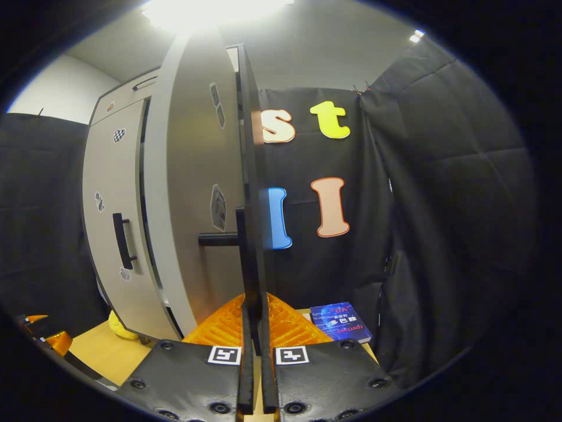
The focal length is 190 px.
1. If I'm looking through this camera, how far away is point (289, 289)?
From the look of it, point (289, 289) is 45.6 cm from the camera.
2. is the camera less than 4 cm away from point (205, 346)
no
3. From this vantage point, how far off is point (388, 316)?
In camera coordinates, point (388, 316) has a depth of 38.5 cm.
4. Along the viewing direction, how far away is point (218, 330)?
The camera's distance to point (218, 330) comes out to 8.3 cm.
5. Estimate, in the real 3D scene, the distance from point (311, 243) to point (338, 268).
The direct distance between point (311, 243) and point (338, 268) works out to 11.1 cm.
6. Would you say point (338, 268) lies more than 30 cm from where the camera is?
yes
